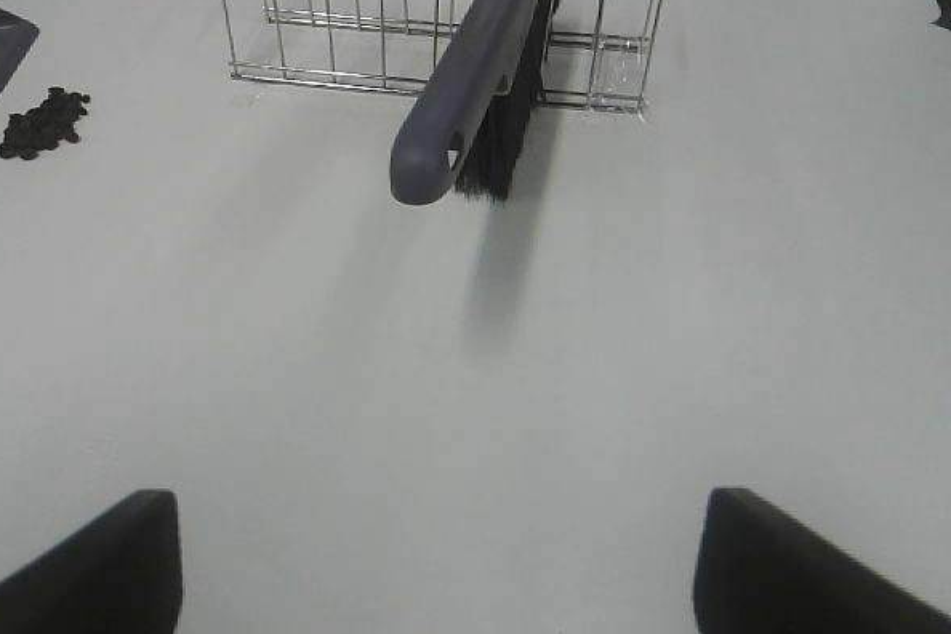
Q1. How far must I translate sideways so my jaws align with the brush located at column 461, row 133 in metres? Digits only. Positive means right.
A1. 0.015

Q2. What up/down adjustment of the end effector, in its own frame, centers it on the brush located at column 461, row 133 in metres? Digits only. Use signs: + is down.
A2. -0.030

Q3. How far is the brush located at column 461, row 133 from where the picture was taken in metres? Digits only.
A3. 0.351

